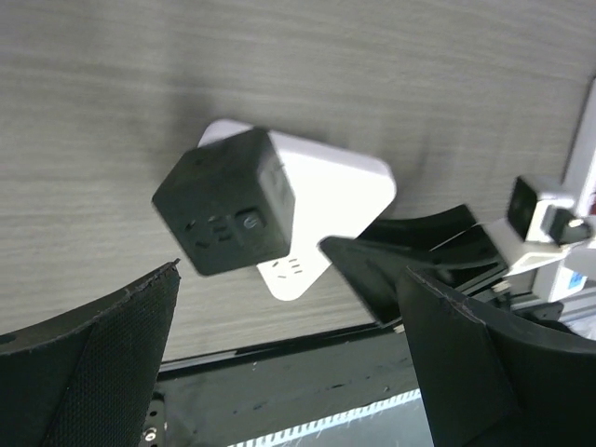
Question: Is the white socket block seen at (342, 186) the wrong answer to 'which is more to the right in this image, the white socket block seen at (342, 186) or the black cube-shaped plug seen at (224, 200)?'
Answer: no

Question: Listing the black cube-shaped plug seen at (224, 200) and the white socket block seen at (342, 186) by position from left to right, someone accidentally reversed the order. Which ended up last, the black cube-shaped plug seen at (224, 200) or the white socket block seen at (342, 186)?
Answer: the black cube-shaped plug

